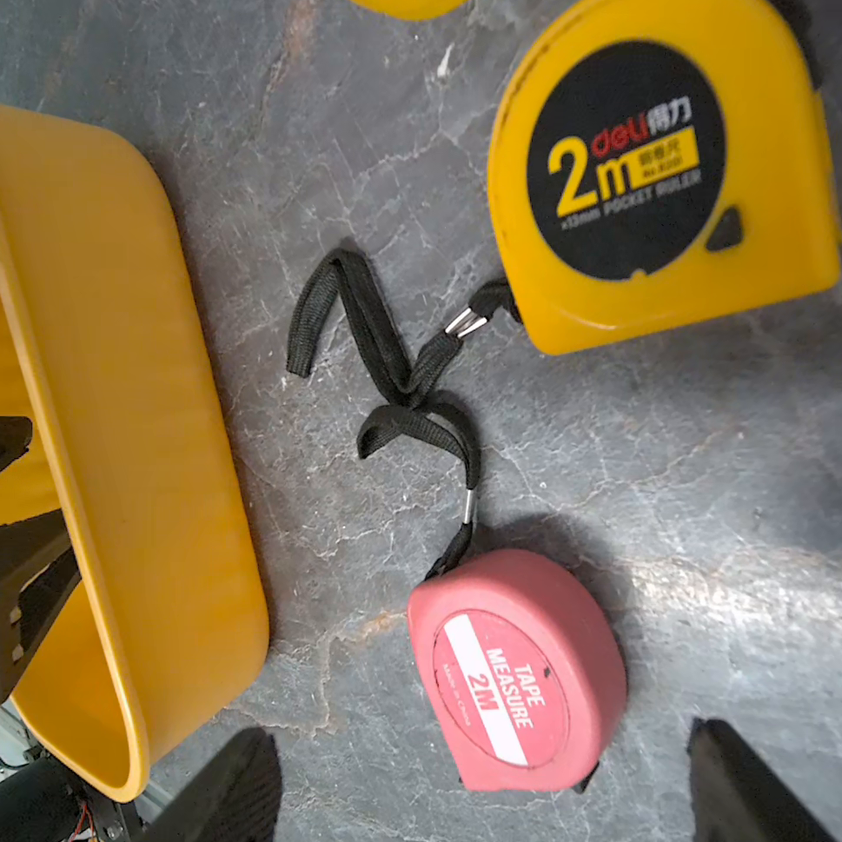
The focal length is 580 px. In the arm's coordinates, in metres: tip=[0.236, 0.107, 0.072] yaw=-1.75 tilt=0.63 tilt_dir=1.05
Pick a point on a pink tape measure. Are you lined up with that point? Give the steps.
Pink tape measure: pixel (514, 667)
Going straight down, the gripper lands at: (632, 593)
Error right in the picture ≈ -0.023 m
Error up in the picture ≈ -0.018 m
Picture right, in the arm's axes = (cos(yaw), sin(yaw)) = (cos(-1.75), sin(-1.75)) = (-0.178, -0.984)
Picture up, in the arm's axes = (-sin(yaw), cos(yaw)) = (0.984, -0.178)
Move = error right * picture right + error up * picture up = -0.023 * (-0.178, -0.984) + (-0.018) * (0.984, -0.178) = (-0.014, 0.026) m
Target = tip + move = (0.236, 0.107) + (-0.014, 0.026) = (0.222, 0.133) m
Length of the move = sqrt((-0.014)^2 + 0.026^2) = 0.030 m
Lined up (within 0.02 m)? 0.030 >= 0.02, so no
